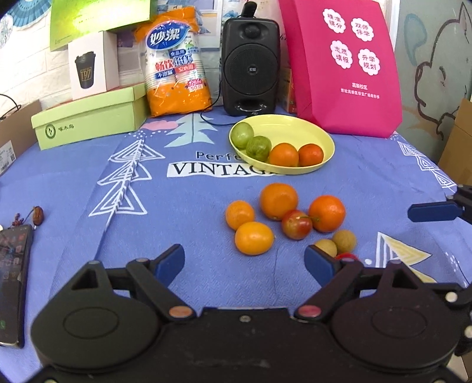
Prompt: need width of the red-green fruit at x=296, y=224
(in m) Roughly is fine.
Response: 0.03

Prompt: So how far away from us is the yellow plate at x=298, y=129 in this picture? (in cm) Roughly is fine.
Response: 43

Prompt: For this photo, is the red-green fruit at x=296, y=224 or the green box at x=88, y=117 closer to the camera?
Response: red-green fruit

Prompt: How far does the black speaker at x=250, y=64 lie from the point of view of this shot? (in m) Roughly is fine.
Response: 0.41

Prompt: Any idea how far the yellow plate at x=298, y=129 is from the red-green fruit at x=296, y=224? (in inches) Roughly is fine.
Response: 11

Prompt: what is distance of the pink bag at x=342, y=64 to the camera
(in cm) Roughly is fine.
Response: 40

